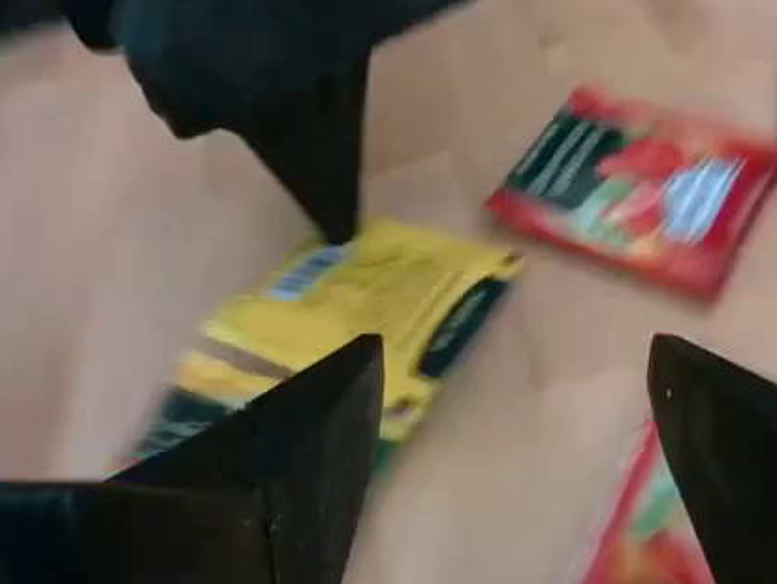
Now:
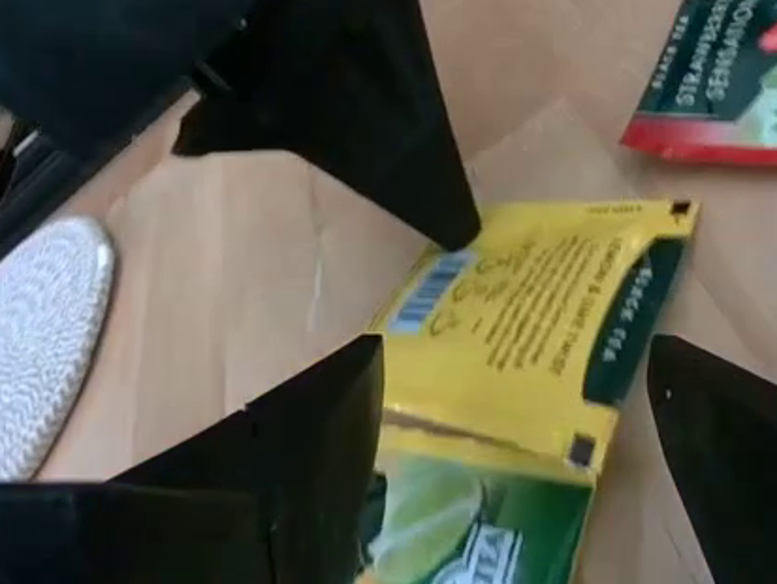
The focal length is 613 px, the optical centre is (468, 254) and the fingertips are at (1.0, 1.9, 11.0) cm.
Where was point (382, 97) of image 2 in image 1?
[319, 116]
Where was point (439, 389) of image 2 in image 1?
[303, 349]
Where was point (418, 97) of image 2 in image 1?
[343, 115]
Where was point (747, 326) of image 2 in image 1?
[535, 356]
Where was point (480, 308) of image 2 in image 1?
[348, 294]
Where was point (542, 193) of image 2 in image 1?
[415, 219]
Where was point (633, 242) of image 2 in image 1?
[471, 275]
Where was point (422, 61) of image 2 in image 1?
[358, 101]
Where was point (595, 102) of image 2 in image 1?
[473, 165]
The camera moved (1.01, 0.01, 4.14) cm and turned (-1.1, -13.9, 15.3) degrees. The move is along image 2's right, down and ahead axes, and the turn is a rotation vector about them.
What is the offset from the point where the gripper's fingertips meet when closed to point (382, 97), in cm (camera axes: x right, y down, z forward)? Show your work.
Match in image 1: (319, 116)
Lens distortion: small
With the camera's turn undone = (319, 116) rotated by (1.1, 13.9, -15.3) degrees = (437, 132)
Parallax in x = 437 - 382 = 55 px
Pixels from centre = 437 - 468 = -31 px
Depth = (focal length · move right - pixels from centre · move ahead) / parallax = (613 · 1.01 - (-31) · 4.14) / 55 = (619.13 - (-128.34)) / 55 = 747.47 / 55 = 13.6 cm
Right of the camera = (x - centre x) · depth / focal length = (382 - 468) · 13.6 / 613 = -1.9 cm
Down from the camera = (y - centre y) · depth / focal length = (97 - 254) · 13.6 / 613 = -3.5 cm
Offset = (right, down, depth) - fingertips = (-1.9, -3.5, 13.6) - (1.0, 1.9, 11.0) = (-2.9, -5.4, 2.6) cm
Would the fingertips close on that exact spot? no
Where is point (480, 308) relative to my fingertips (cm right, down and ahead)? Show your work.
Match in image 1: (348, 294)
Lens distortion: small
With the camera's turn undone = (348, 294) rotated by (1.1, 13.9, -15.3) degrees = (510, 292)
Parallax in x = 510 - 480 = 30 px
Pixels from centre = 510 - 468 = 42 px
Depth = (focal length · move right - pixels from centre · move ahead) / parallax = (613 · 1.01 - 42 · 4.14) / 30 = (619.13 - 173.88) / 30 = 445.25 / 30 = 14.8 cm
Right of the camera = (x - centre x) · depth / focal length = (480 - 468) · 14.8 / 613 = 0.3 cm
Down from the camera = (y - centre y) · depth / focal length = (308 - 254) · 14.8 / 613 = 1.3 cm
Offset = (right, down, depth) - fingertips = (0.3, 1.3, 14.8) - (1.0, 1.9, 11.0) = (-0.7, -0.6, 3.8) cm
Would the fingertips close on that exact spot? no
